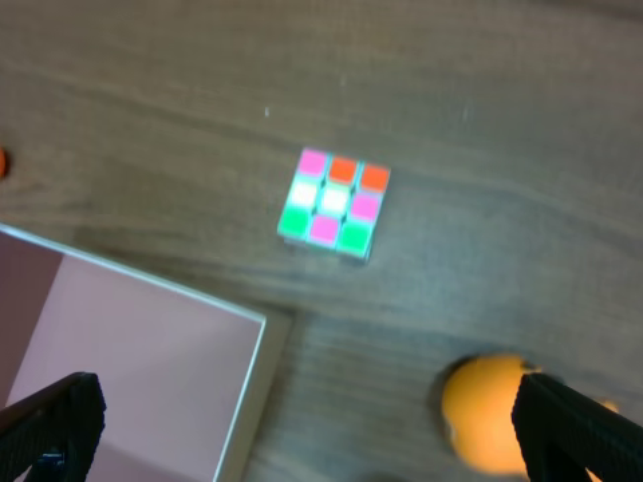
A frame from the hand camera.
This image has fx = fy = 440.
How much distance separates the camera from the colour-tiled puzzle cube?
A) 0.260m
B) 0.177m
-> A) 0.260m
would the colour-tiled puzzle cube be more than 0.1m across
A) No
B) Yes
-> A) No
